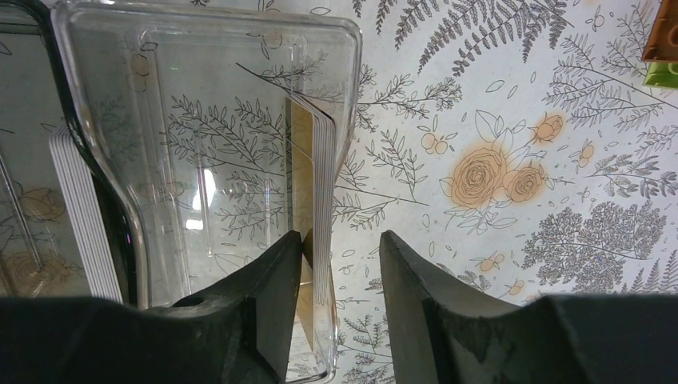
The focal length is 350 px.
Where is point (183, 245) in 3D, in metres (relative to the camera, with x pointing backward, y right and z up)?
(-0.188, -0.087, -0.027)

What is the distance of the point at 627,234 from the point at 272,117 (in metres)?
0.318

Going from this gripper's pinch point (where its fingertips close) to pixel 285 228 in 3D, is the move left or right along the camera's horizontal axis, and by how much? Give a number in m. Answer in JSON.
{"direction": "left", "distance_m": 0.032}

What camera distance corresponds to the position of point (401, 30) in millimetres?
172

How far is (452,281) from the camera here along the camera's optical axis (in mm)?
89

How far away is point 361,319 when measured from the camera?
251 mm

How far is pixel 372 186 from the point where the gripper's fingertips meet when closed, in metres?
0.064

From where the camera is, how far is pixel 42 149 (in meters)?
0.150

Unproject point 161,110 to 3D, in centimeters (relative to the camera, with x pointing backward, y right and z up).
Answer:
(-15.7, -8.3, 3.9)

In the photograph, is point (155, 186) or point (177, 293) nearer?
point (155, 186)

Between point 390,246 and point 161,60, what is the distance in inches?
4.95

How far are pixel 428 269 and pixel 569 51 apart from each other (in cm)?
18.8

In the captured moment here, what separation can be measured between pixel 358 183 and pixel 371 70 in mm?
63

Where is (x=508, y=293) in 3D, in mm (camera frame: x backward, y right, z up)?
(-286, 139, -81)

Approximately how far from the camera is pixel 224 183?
0.180m

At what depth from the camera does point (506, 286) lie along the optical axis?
0.281 meters

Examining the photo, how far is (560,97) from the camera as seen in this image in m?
0.217

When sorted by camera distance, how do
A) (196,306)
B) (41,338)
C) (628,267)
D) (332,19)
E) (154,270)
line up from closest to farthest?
(41,338), (196,306), (332,19), (154,270), (628,267)

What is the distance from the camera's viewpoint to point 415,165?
208mm

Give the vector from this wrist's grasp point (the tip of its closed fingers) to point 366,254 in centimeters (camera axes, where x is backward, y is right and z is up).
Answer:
(-7.7, 1.7, -2.0)

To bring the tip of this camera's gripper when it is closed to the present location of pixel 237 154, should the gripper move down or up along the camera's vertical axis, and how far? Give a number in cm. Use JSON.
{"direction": "up", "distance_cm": 4.0}

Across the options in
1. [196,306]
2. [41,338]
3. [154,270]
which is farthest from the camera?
[154,270]

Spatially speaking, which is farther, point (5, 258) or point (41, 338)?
point (5, 258)

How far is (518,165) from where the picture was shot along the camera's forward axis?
230mm

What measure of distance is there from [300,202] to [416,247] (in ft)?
0.294

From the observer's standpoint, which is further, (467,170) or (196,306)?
(467,170)

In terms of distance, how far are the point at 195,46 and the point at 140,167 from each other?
6.3cm
